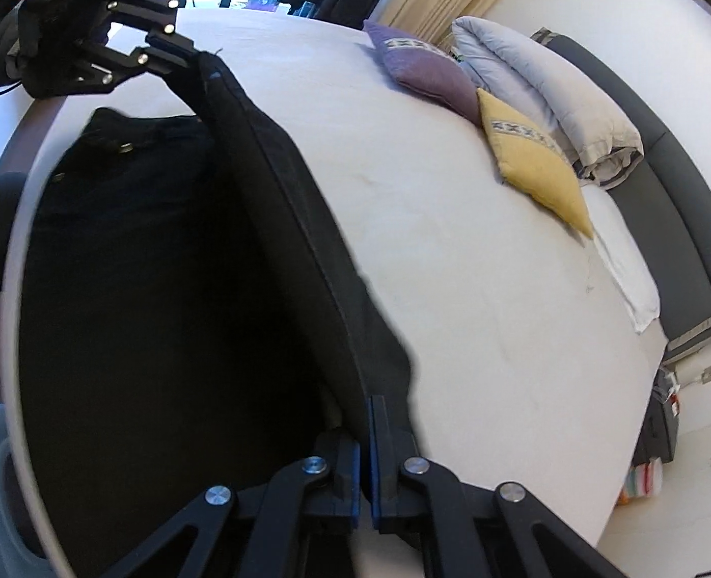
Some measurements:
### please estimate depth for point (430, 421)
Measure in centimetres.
25.5 centimeters.

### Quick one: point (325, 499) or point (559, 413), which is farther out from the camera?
Point (559, 413).

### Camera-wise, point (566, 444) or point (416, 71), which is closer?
Point (566, 444).

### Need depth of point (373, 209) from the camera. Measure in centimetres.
36.7 centimeters.

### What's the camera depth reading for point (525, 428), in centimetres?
30.2 centimeters.

